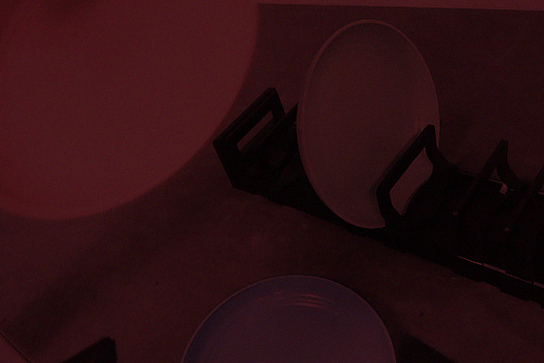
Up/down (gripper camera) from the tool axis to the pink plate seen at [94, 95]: up
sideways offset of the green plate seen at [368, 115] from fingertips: right: 4 inches
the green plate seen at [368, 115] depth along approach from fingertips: 15 inches
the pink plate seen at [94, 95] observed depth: 13 inches
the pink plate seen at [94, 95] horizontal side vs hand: left
